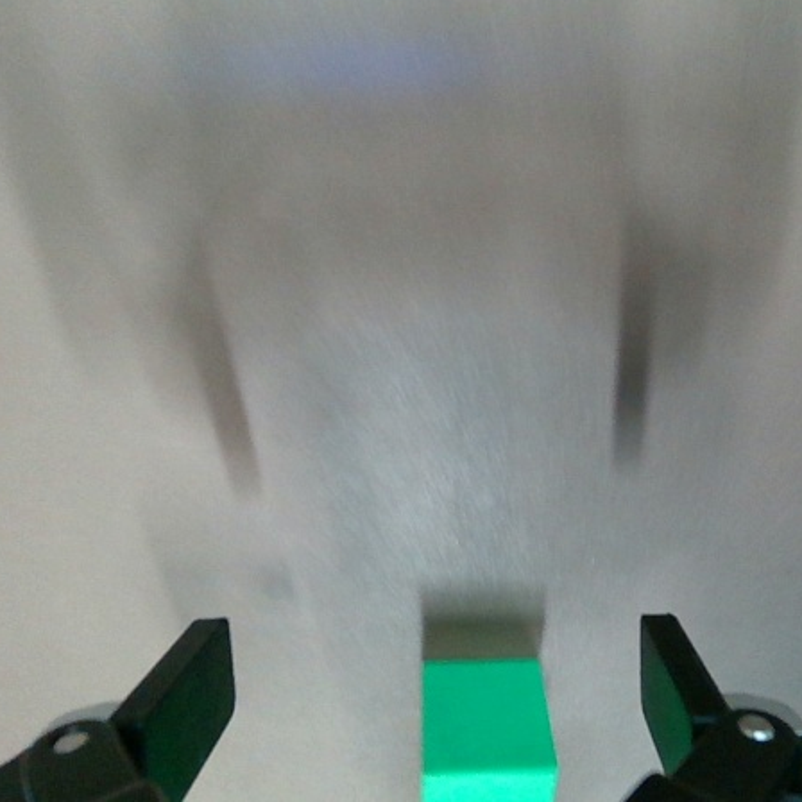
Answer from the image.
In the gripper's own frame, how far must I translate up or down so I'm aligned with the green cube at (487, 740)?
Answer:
down 1.6 inches
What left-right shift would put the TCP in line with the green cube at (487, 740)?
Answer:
right 0.5 inches
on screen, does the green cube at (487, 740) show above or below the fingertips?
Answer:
below
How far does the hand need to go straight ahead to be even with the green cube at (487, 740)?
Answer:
about 0.7 inches
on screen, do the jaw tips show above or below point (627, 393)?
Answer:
below
